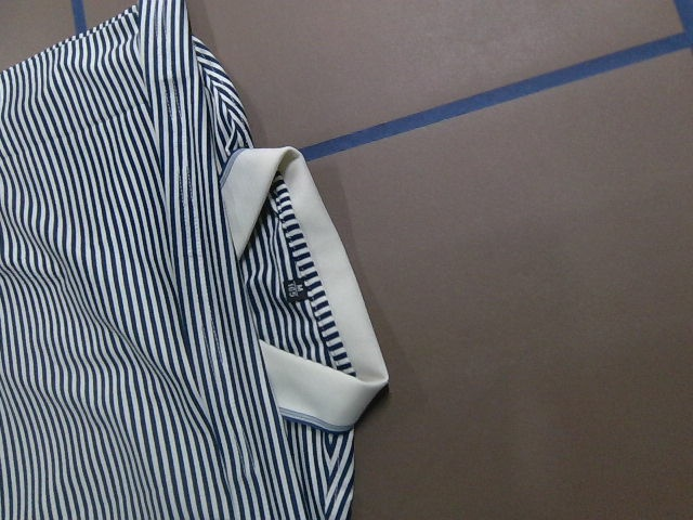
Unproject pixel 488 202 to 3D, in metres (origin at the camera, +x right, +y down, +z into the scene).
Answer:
(0.086, -0.034, 0.304)

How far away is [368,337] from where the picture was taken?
0.997ft

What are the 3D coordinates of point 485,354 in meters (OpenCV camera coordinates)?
(0.081, 0.057, 0.296)

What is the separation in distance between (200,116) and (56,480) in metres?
0.27

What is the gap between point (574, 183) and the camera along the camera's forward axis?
295 millimetres

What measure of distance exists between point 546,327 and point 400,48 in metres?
0.20

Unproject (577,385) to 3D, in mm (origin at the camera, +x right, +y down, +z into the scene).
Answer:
(130, 72, 284)

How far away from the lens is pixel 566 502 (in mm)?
279

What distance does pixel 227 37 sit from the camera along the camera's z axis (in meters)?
0.36

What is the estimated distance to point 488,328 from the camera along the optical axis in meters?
0.30

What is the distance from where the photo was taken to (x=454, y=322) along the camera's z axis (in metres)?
0.30

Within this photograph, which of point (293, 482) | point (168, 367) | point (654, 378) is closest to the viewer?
point (654, 378)

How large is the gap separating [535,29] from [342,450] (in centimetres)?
28.5

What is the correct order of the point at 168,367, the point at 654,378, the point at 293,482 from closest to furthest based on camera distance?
the point at 654,378, the point at 293,482, the point at 168,367

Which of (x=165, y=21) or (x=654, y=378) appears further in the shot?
(x=165, y=21)

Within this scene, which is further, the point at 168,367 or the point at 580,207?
the point at 168,367

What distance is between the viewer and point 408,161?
0.32 metres

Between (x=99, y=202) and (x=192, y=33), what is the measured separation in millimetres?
138

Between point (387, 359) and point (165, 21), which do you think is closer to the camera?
point (387, 359)

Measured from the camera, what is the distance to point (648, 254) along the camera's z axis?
0.28 metres

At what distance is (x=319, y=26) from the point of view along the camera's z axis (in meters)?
0.34

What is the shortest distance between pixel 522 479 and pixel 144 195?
0.30m

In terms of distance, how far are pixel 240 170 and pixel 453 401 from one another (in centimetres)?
19.9
